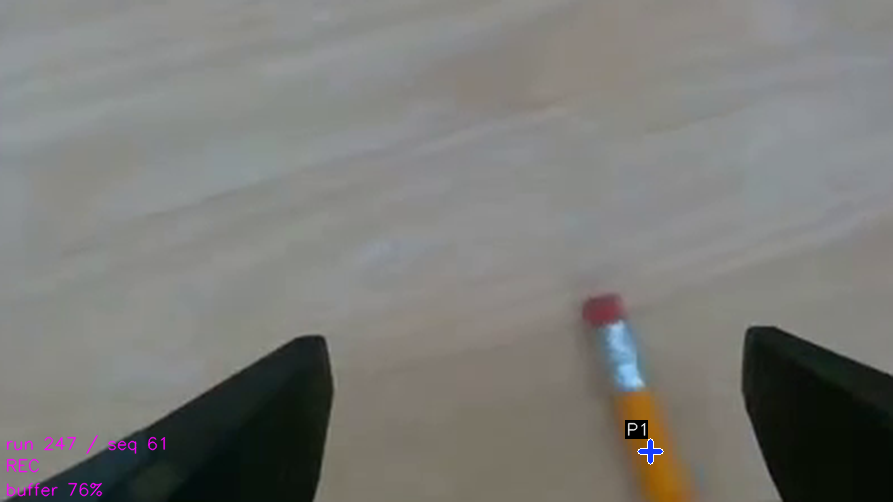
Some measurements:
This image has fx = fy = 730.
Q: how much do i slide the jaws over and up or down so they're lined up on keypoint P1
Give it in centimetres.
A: right by 2.8 cm and down by 3.9 cm
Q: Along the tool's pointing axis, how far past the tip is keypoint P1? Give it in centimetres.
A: ~2.8 cm
